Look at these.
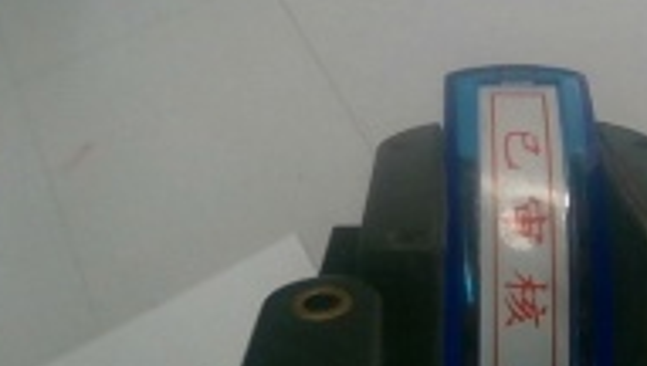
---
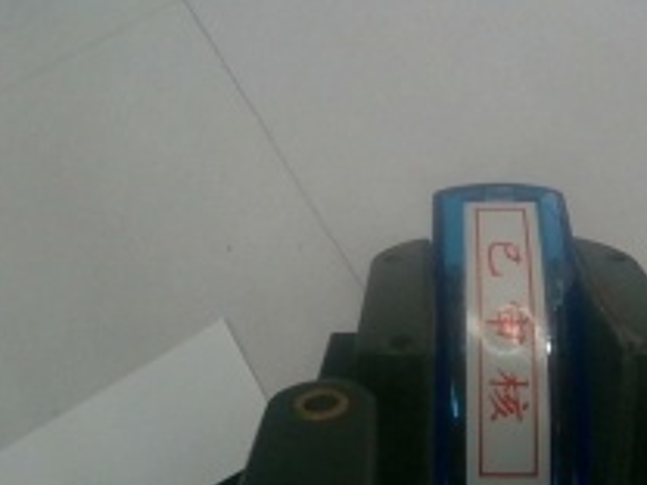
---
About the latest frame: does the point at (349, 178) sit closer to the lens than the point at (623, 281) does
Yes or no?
no

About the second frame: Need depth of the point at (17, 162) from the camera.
0.203 meters

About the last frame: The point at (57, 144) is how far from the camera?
0.202 meters

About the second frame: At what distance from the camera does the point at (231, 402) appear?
0.159 meters

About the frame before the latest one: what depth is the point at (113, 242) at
0.234 meters

